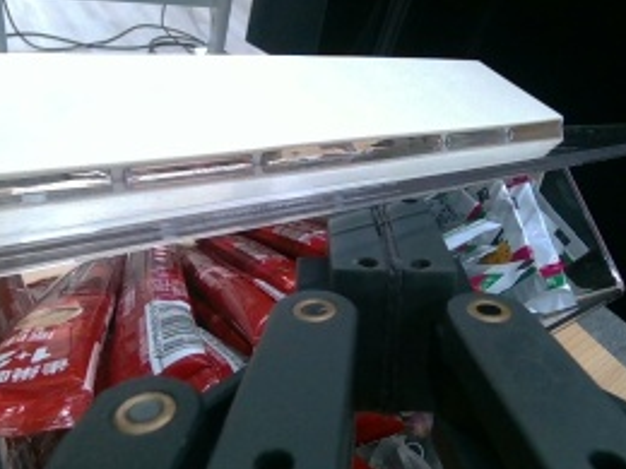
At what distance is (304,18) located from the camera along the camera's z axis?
1.835 meters

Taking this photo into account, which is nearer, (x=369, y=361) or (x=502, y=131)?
(x=369, y=361)

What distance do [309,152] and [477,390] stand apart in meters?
0.132

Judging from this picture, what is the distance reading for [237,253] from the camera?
7.64 inches

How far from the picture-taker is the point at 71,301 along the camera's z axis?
0.147 meters

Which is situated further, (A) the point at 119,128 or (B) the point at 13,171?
(A) the point at 119,128

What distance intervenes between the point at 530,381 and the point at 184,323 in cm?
8.8

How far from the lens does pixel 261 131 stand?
0.591 ft

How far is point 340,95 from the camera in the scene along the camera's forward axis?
21.8 cm

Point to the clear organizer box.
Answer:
(576, 232)

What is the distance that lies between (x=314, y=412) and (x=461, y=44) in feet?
4.865

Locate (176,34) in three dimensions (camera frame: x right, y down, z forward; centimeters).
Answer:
(-58.3, -86.1, 228.0)

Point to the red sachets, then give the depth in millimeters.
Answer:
[152, 321], 131 millimeters

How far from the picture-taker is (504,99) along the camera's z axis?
10.42 inches

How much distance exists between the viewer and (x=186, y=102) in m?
0.182

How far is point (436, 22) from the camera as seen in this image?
1419 mm

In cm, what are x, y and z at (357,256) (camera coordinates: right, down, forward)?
(0.8, 0.4, 9.3)

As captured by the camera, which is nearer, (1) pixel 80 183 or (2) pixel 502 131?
(1) pixel 80 183

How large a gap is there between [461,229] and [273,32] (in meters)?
1.968
